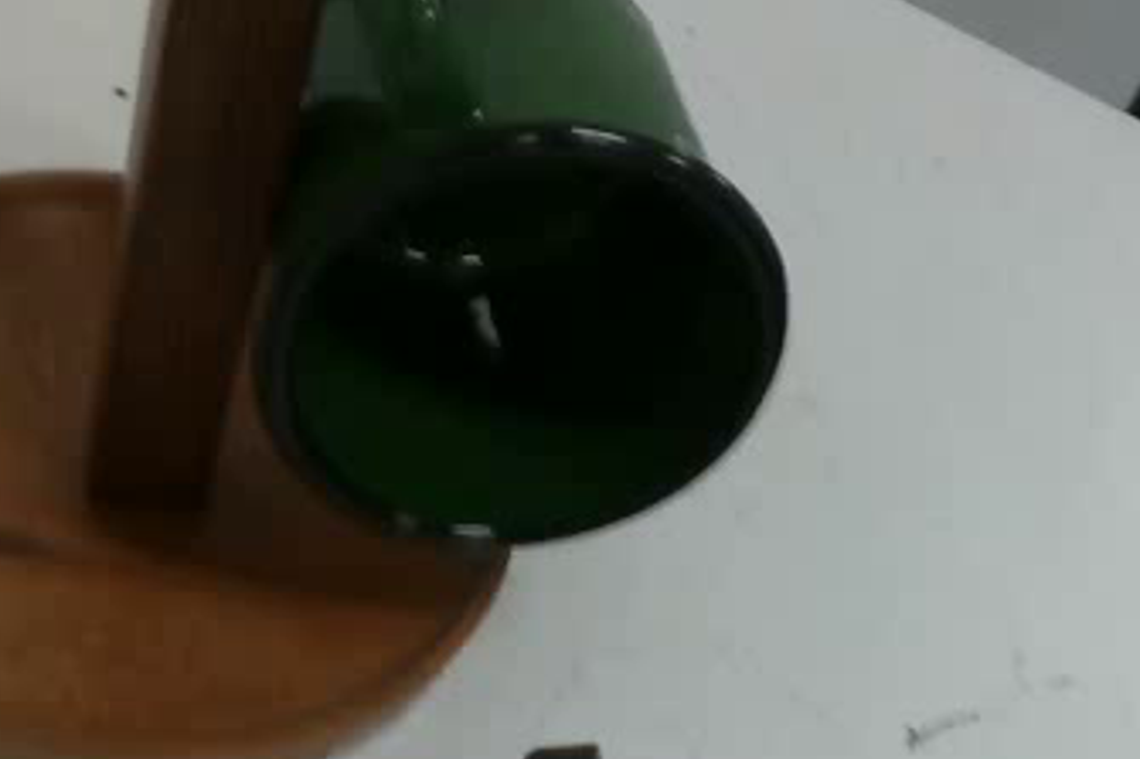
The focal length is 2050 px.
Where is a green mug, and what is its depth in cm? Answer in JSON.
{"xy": [522, 325], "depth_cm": 40.5}
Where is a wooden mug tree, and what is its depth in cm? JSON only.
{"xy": [22, 505], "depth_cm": 39.0}
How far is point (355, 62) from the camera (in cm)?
34.6
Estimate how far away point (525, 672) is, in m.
0.419
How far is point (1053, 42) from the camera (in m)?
1.063
